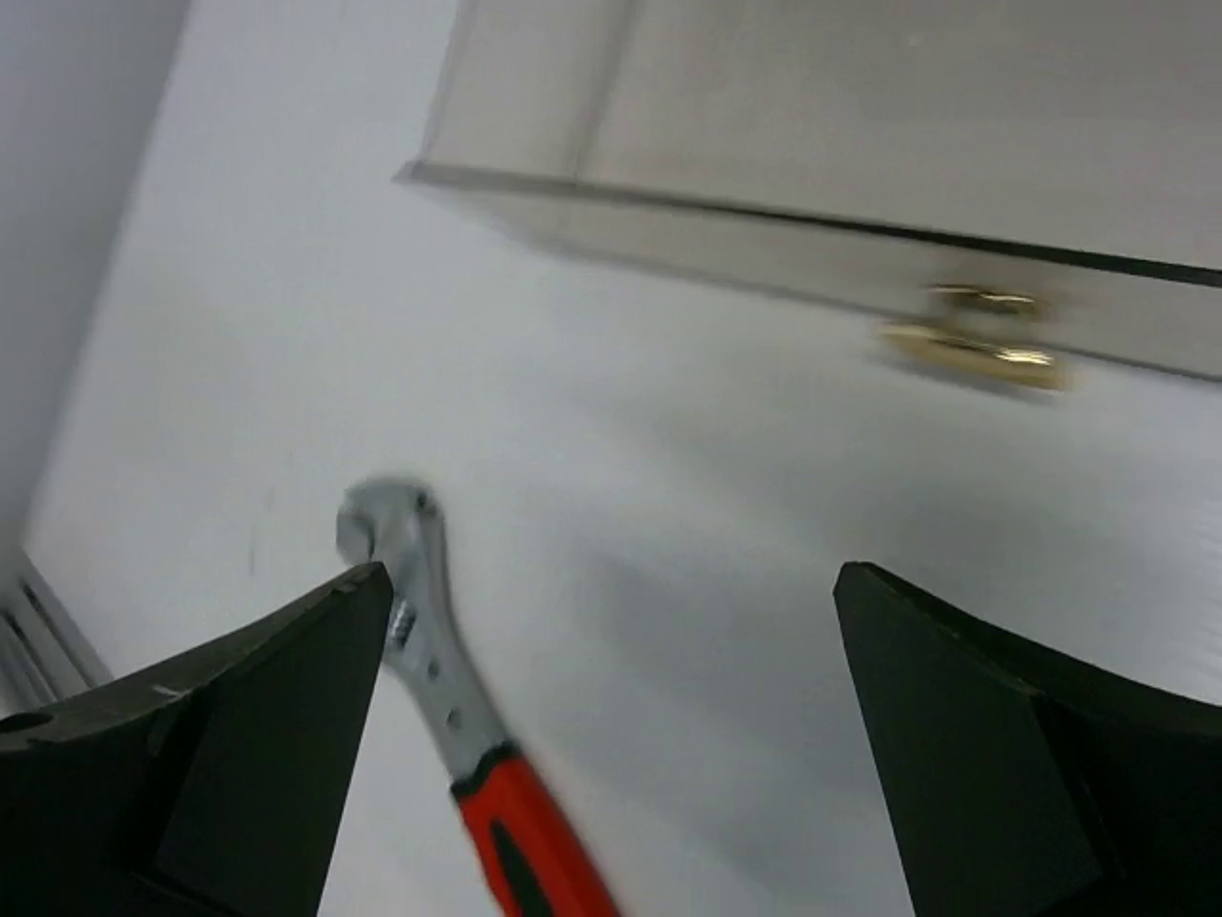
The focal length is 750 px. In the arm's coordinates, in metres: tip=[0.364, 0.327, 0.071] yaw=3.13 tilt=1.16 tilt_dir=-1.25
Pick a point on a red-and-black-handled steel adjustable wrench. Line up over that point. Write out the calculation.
Red-and-black-handled steel adjustable wrench: at (541, 870)
Going straight down, the gripper lands at: (787, 593)
Offset right in the picture: about -0.079 m
Offset up in the picture: about -0.083 m
Picture right, in the arm's axes = (cos(yaw), sin(yaw)) = (cos(3.13), sin(3.13)) = (-1.000, 0.012)
Picture up, in the arm's axes = (-sin(yaw), cos(yaw)) = (-0.012, -1.000)
Move = offset right * picture right + offset up * picture up = -0.079 * (-1.000, 0.012) + (-0.083) * (-0.012, -1.000) = (0.080, 0.082) m
New position = tip + move = (0.364, 0.327) + (0.080, 0.082) = (0.444, 0.409) m
Distance to move = sqrt(0.080^2 + 0.082^2) = 0.115 m
Already lined up (within 0.02 m)? 0.115 >= 0.02, so no
